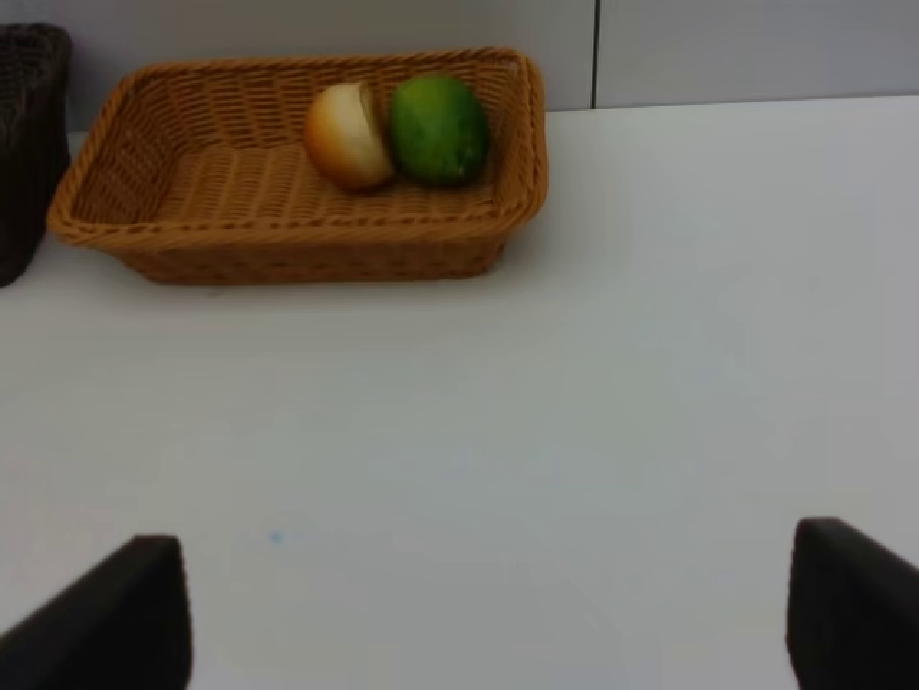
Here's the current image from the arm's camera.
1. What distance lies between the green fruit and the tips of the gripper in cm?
43.6 centimetres.
